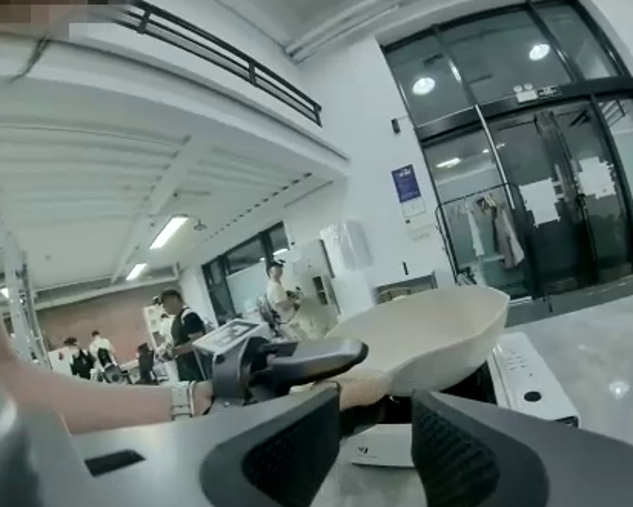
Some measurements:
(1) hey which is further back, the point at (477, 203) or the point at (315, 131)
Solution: The point at (315, 131).
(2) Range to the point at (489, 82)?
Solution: Around 2.17 m.
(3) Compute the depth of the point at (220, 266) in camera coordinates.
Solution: Around 4.95 m.
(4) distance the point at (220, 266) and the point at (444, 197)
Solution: Around 4.40 m.
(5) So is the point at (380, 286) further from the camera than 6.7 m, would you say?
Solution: No.
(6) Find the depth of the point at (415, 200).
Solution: Around 2.61 m.
